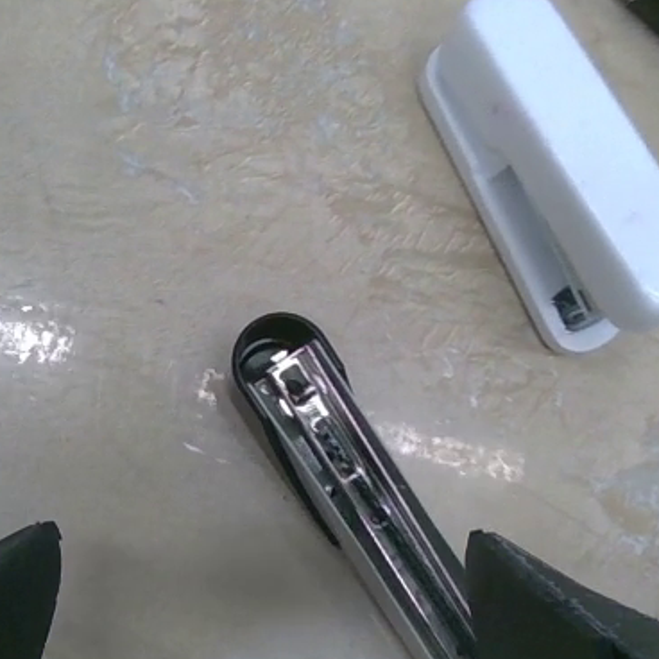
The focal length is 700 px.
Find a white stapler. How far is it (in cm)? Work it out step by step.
Location: (597, 239)
Edge pixels: (476, 208), (633, 129)
Apparent size = sqrt((633 - 476)^2 + (208 - 129)^2) = 176 px
True size: about 4.9 cm
Depth = focal length * true size / apparent size = 700 * 4.9 / 176 = 19.5 cm
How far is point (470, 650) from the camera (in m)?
0.195
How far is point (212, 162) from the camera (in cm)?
20.6
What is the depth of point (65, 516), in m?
0.193
